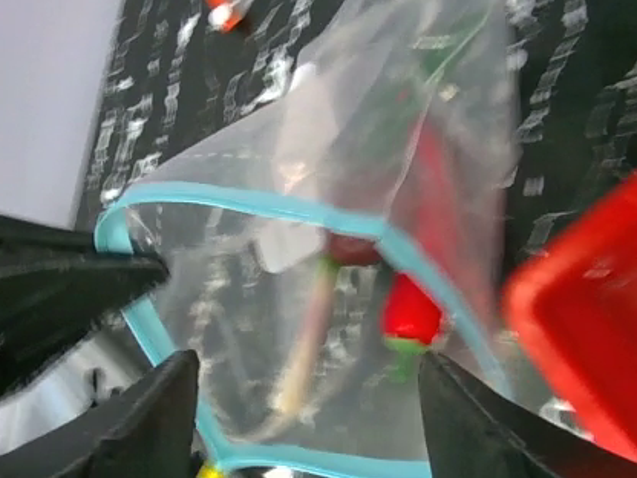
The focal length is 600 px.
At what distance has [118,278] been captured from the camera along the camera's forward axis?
22.2 centimetres

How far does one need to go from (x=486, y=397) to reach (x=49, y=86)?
0.640 m

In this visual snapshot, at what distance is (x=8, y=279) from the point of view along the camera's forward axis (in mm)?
196

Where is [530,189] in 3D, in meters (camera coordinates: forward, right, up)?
(0.346, 0.121, 0.028)

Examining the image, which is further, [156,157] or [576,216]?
[156,157]

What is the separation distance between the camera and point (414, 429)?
0.381 meters

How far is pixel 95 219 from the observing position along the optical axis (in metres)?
0.634

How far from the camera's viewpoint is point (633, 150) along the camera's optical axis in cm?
31.4

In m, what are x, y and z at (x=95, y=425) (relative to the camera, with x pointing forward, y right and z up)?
(0.094, -0.036, -0.030)

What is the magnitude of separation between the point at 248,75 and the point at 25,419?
53.4 cm

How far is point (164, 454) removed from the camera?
0.361 ft

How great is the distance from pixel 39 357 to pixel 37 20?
1.593ft

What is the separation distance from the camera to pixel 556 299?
275mm

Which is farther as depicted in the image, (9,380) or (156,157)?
(156,157)

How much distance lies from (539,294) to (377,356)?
16.4 centimetres

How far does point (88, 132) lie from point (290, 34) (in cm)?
29.1

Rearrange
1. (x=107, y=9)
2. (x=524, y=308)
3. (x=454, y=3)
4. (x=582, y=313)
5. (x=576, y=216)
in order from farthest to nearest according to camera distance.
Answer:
(x=107, y=9) → (x=454, y=3) → (x=576, y=216) → (x=582, y=313) → (x=524, y=308)

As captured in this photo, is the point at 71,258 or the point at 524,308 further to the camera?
the point at 524,308

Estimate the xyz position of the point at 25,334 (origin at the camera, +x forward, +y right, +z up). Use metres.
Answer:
(0.216, -0.108, -0.035)

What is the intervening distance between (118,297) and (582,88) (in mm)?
263

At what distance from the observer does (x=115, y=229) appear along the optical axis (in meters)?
0.220

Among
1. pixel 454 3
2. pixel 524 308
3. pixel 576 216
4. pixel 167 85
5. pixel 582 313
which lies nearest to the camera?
pixel 524 308

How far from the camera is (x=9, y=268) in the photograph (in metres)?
0.195
